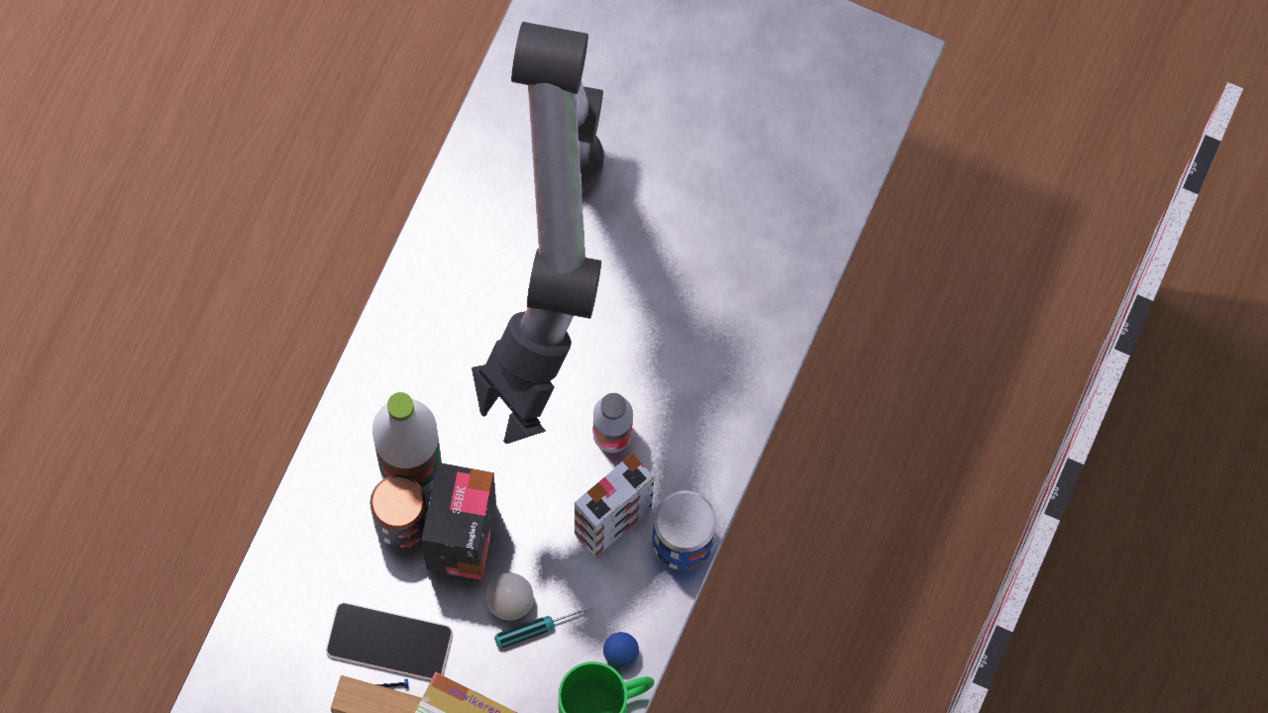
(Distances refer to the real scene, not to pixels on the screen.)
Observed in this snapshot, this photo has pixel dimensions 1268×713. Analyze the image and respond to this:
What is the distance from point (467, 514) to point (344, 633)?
0.242 meters

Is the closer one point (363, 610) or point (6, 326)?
point (363, 610)

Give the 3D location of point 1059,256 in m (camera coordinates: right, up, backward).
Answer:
(0.596, 0.139, -5.439)

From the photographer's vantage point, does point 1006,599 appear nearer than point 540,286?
No

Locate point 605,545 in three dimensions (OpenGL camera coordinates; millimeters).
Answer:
(-34, -226, -4649)

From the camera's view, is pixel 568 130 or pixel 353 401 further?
pixel 353 401

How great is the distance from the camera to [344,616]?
4.635 meters

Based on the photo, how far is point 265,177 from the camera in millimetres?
5452

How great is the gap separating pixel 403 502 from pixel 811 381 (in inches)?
38.88

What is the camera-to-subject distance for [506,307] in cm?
474.7

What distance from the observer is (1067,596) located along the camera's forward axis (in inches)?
209.13

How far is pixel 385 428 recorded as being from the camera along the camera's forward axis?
4.473m

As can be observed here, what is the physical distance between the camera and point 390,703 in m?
4.556

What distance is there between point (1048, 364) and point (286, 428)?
41.69 inches

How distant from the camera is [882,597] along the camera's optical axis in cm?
530.8

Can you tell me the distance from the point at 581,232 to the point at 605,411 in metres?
0.438

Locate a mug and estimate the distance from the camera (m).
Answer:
[598,689], 4.620 m

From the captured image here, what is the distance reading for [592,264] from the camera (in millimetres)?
4190
